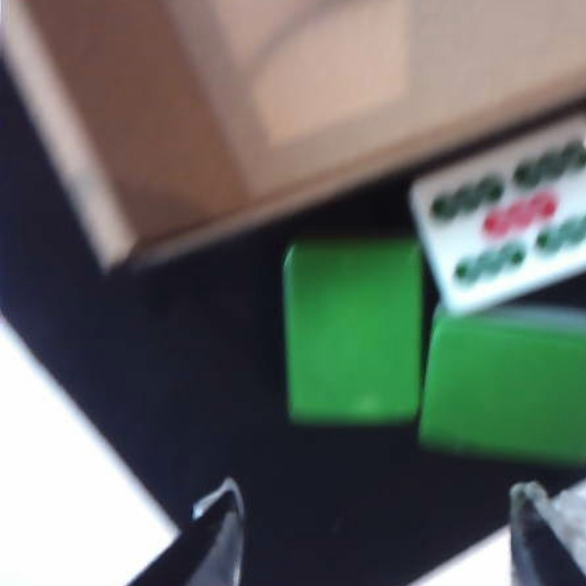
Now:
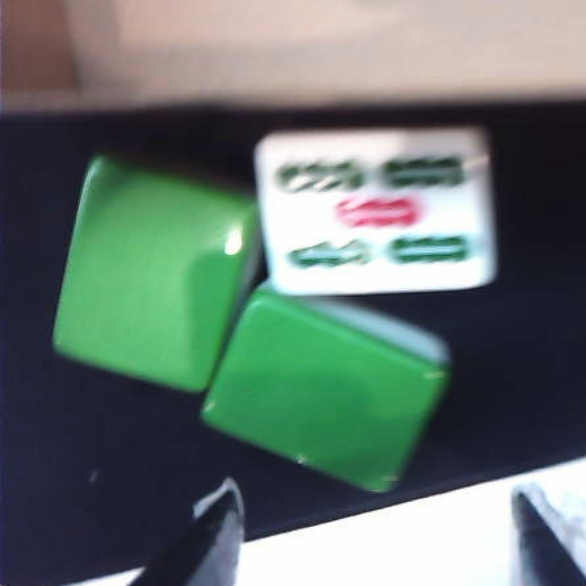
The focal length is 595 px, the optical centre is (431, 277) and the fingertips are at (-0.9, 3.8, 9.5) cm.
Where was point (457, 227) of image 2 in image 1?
out of view
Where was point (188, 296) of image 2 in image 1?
[384, 340]
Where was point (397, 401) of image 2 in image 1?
[575, 381]
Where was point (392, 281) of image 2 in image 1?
[544, 274]
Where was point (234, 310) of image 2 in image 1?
[423, 341]
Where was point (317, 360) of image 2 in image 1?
[501, 363]
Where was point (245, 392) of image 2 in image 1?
[449, 408]
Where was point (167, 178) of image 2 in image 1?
[343, 246]
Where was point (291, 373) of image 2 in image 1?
[482, 381]
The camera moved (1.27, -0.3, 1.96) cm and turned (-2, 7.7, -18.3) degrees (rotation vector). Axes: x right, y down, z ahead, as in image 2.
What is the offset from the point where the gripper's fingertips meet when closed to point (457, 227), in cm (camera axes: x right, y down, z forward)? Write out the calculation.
Match in image 1: out of view, so can't triangulate
Depth ≈ 11.8 cm
Right of the camera = (x - centre x) * depth / focal length = (457 - 431) * 11.8 / 595 = 0.5 cm
Down from the camera = (y - centre y) * depth / focal length = (227 - 277) * 11.8 / 595 = -1.0 cm
From the fingertips = (right, down, depth) - fingertips = (0.5, -1.0, 11.8) - (-0.9, 3.8, 9.5) = (1.4, -4.8, 2.3) cm
Would the fingertips close on that exact spot? no
